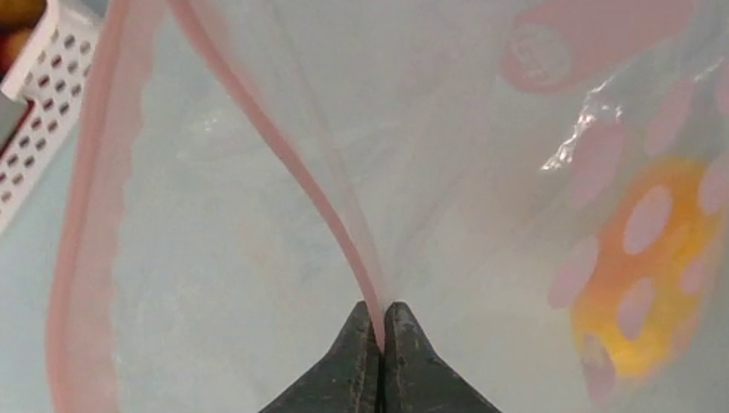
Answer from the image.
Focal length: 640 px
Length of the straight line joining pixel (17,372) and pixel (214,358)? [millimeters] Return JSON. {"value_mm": 160}
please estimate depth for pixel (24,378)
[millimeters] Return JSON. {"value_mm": 456}
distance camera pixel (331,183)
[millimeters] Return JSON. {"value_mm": 388}
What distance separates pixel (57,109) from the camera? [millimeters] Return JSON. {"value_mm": 424}
